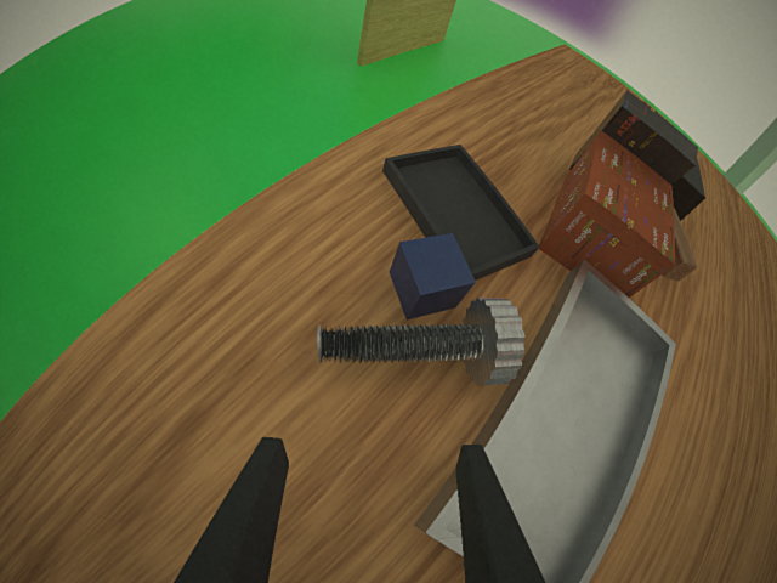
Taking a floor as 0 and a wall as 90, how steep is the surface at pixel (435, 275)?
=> Approximately 0°
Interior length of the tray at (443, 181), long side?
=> Approximately 0.102 m
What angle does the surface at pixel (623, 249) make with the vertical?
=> Approximately 0°
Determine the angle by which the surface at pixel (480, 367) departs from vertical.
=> Approximately 0°
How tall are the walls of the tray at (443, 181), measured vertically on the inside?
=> Approximately 0.010 m
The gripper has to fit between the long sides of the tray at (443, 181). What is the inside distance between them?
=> Approximately 0.064 m
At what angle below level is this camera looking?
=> Approximately 61°
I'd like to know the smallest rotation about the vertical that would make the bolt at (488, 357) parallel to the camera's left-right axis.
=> Approximately 4°
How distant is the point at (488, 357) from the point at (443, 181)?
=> Approximately 0.152 m
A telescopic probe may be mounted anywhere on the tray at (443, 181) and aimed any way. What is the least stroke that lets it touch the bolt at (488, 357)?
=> Approximately 0.022 m
